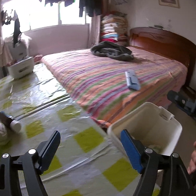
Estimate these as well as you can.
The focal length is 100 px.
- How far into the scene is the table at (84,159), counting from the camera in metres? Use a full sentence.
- Along the camera's viewing axis, the table at (84,159) is 0.177 metres out.
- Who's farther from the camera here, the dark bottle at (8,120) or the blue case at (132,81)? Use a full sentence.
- Given the dark bottle at (8,120) and the blue case at (132,81), the farther one from the lens is the blue case.
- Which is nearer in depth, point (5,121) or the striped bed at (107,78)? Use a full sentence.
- From the camera's viewpoint, the closer of point (5,121) and the striped bed at (107,78) is point (5,121).
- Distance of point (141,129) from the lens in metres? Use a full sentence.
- Point (141,129) is at a depth of 0.327 metres.
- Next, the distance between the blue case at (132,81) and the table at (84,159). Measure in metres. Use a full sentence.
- The vector from the blue case at (132,81) to the table at (84,159) has a length of 0.337 metres.
